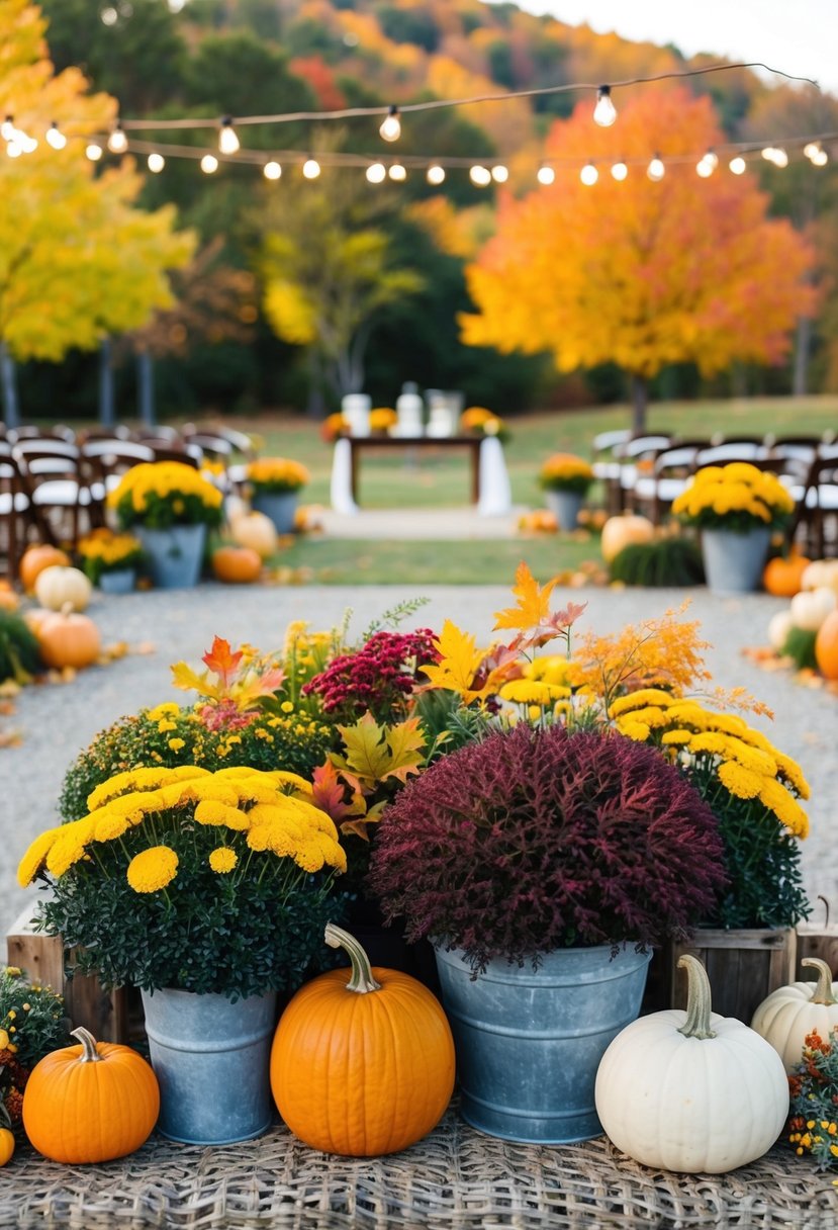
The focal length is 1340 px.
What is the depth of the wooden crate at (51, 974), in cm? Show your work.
Edges: (12, 926), (129, 1037)
Physical span: about 34.3 cm
Span in the image = sqrt((129 - 12)^2 + (1037 - 926)^2) = 161 px
Distance = focal length * physical span / span in the image = 1340 * 34.3 / 161 = 285.5 cm
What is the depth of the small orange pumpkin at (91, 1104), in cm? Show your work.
Edges: (22, 1103), (160, 1103)
Physical span: about 26.1 cm
Span in the image = 160 - 22 = 138 px
Distance = focal length * physical span / span in the image = 1340 * 26.1 / 138 = 253.4 cm
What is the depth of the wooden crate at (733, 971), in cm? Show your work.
Edges: (671, 976), (795, 976)
Physical span: about 26.7 cm
Span in the image = 795 - 671 = 124 px
Distance = focal length * physical span / span in the image = 1340 * 26.7 / 124 = 288.5 cm
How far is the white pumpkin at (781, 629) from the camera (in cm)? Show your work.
Edges: (789, 611), (774, 651)
Physical span: about 24.6 cm
Span in the image = sqrt((789 - 774)^2 + (651 - 611)^2) = 43 px
Distance = focal length * physical span / span in the image = 1340 * 24.6 / 43 = 766.6 cm
